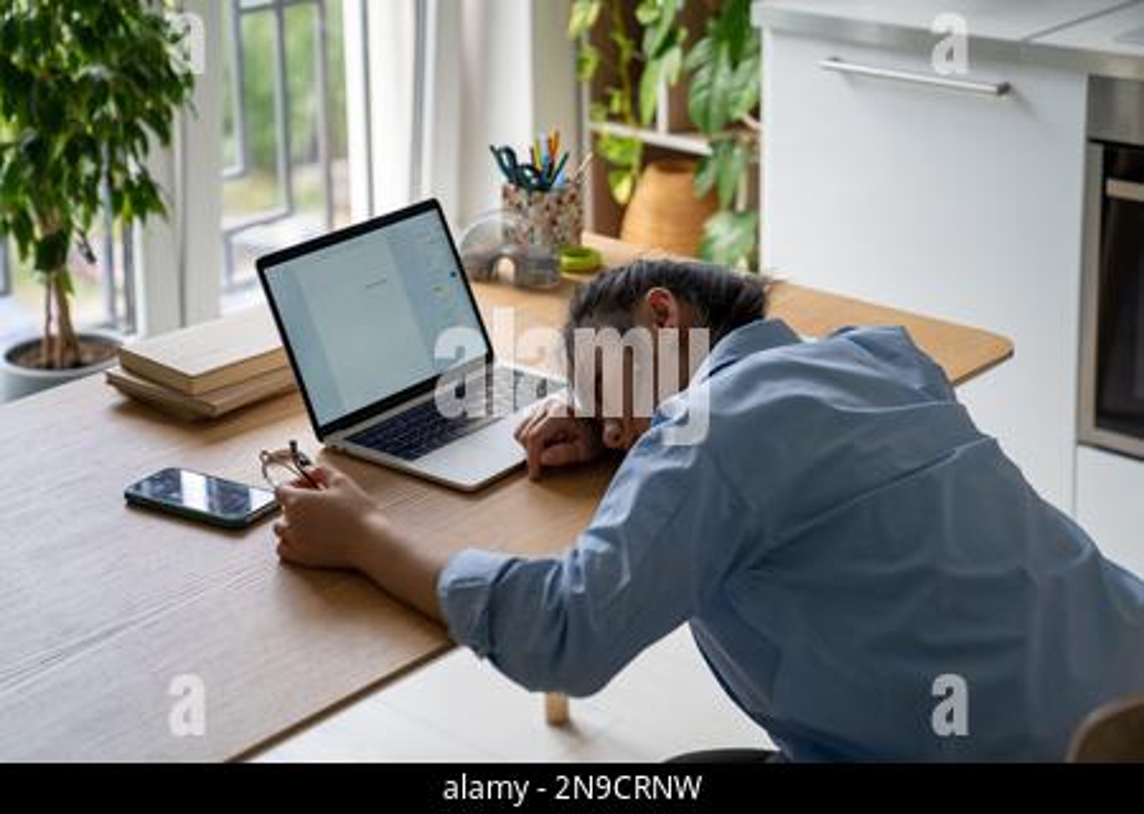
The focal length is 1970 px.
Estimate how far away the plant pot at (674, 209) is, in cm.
432.0
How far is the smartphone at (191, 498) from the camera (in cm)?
219.9
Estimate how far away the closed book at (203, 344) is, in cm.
249.8
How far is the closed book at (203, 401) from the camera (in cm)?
246.9
